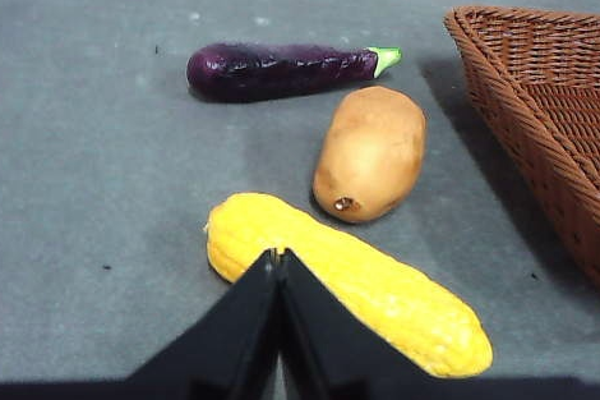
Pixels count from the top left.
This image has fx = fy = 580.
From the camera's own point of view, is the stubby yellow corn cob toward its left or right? right
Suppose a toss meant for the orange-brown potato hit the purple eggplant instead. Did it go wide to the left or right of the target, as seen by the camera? left
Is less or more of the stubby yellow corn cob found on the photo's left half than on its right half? less
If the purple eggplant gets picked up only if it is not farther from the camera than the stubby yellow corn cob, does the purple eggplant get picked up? no
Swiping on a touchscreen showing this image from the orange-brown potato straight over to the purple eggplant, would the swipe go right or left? left
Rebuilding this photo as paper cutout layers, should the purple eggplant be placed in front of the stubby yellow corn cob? no
